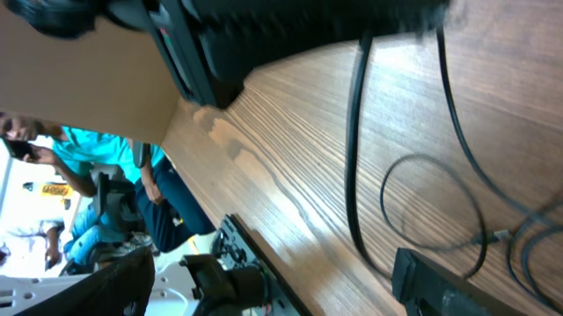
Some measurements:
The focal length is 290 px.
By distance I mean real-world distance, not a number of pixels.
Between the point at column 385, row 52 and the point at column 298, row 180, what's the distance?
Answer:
The distance is about 22.8 centimetres.
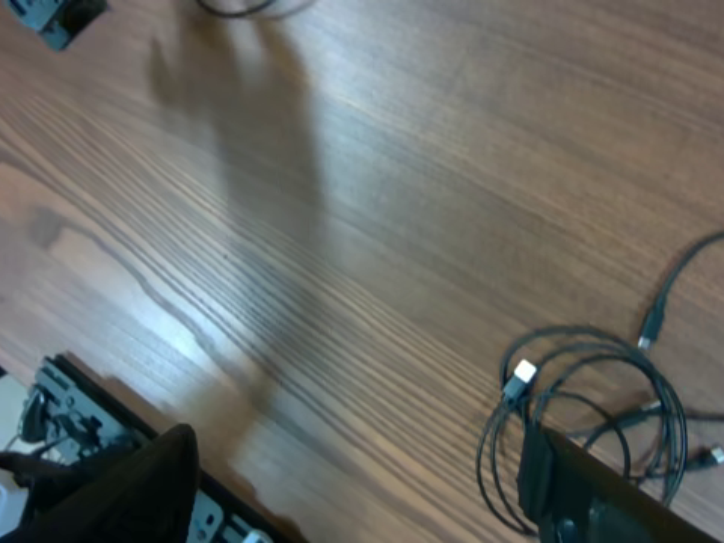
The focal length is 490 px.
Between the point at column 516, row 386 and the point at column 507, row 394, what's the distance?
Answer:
The distance is about 0.9 centimetres.
